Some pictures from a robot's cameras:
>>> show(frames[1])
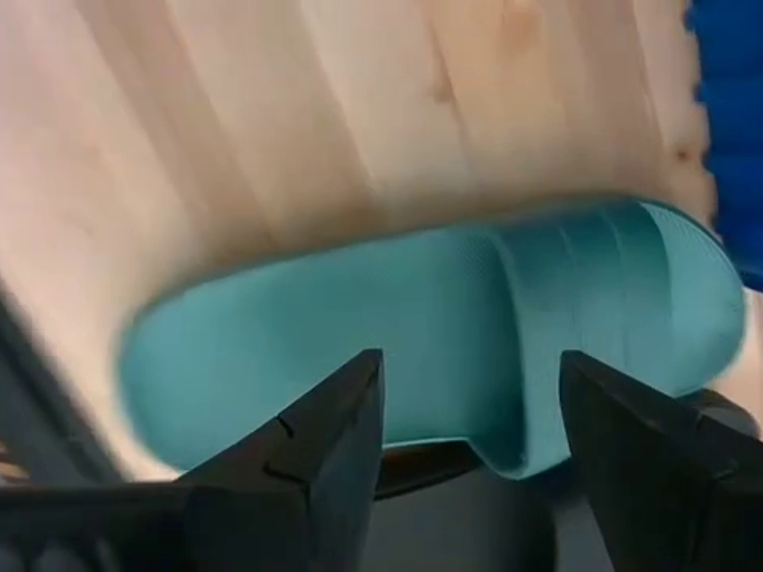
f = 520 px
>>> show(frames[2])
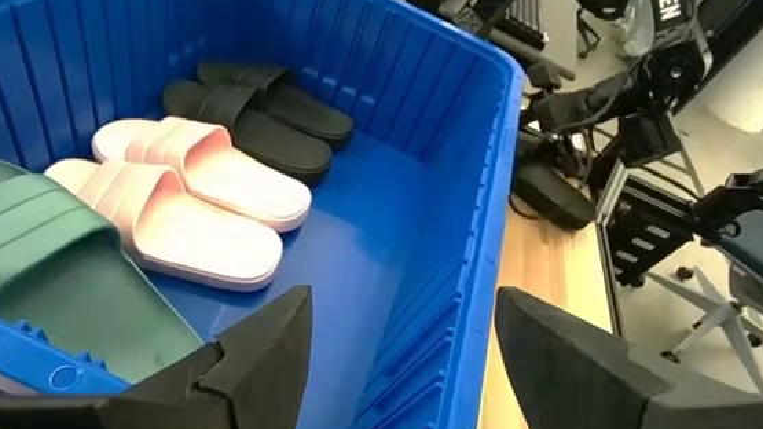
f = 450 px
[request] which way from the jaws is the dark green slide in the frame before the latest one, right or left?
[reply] Right
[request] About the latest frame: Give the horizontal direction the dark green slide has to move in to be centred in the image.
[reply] Right
